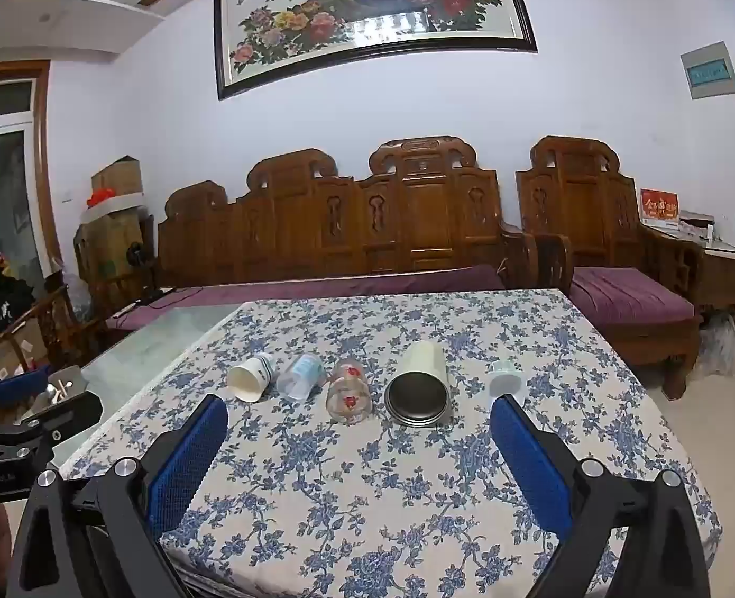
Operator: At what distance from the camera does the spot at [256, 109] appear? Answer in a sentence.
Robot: From the lens, the spot at [256, 109] is about 1572 mm away.
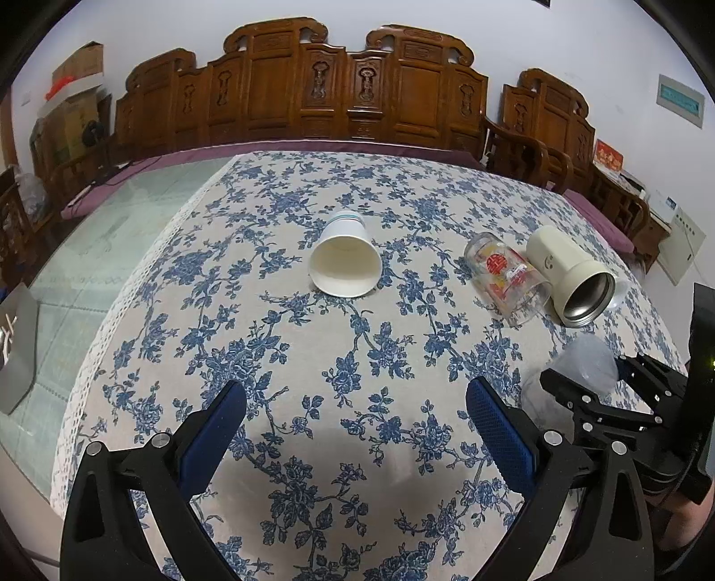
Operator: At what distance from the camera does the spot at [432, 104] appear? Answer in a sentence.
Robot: From the lens, the spot at [432, 104] is about 1022 mm away.
